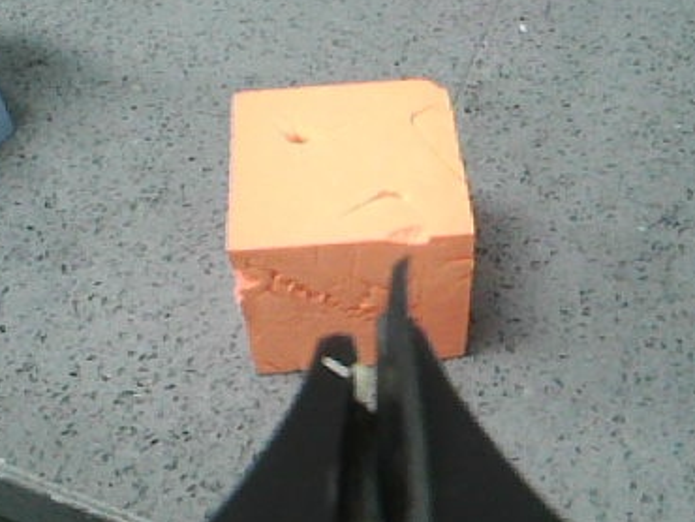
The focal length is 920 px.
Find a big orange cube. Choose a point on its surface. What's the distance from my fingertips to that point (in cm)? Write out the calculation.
Where the fingertips would meet: pixel (380, 403), depth ≈ 11.7 cm
Big orange cube: pixel (348, 181), depth ≈ 24.4 cm
Ahead = object depth − fingertip depth = 24.4 − 11.7 = 12.7 cm
Right of the fingertips ≈ -0.5 cm
Down from the fingertips ≈ -2.3 cm
Straight-line distance = √(ahead² + right² + down²) = √(12.7² + (-0.5)² + (-2.3)²) = 12.9 cm
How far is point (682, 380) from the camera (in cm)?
26.7
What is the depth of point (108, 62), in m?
0.374
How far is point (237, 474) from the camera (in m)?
0.251
